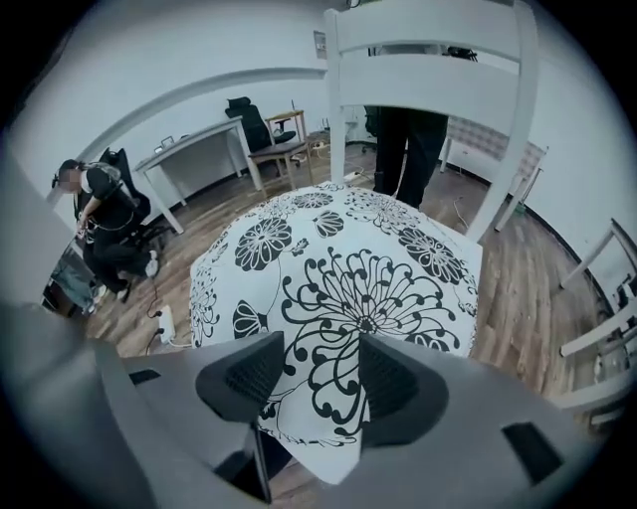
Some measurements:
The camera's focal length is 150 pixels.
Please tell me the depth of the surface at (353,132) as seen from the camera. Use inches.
Approx. 101.2 in.
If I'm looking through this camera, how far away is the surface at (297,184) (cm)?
Approx. 146.3 cm.
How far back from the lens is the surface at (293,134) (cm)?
Approx. 155.6 cm.
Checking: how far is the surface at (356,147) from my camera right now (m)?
Approx. 2.500 m.
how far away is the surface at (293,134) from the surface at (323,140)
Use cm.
Approx. 82.2 cm.
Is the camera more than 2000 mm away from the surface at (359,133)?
Yes.
